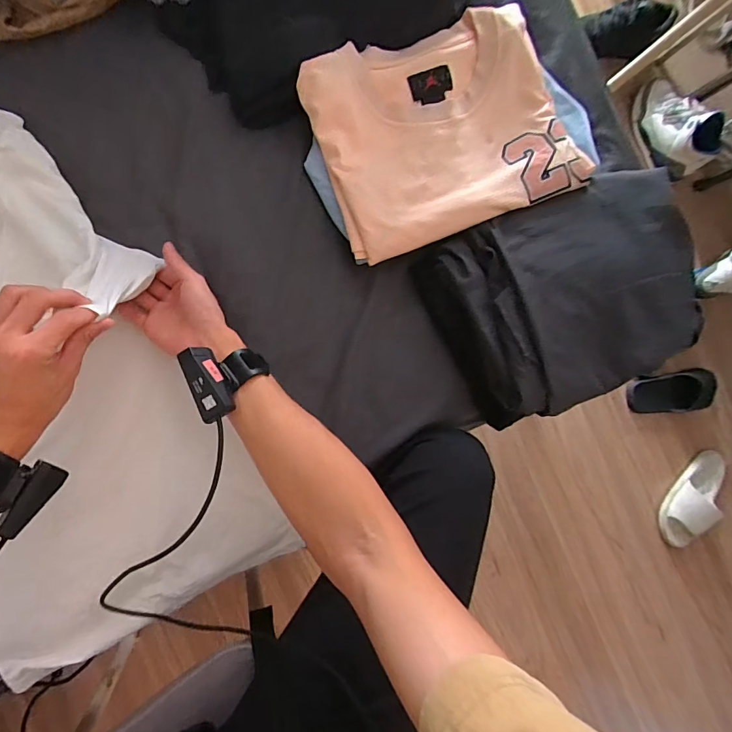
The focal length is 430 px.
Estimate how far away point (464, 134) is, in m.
0.532
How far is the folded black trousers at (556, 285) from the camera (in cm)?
56.5
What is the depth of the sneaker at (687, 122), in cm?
112.6
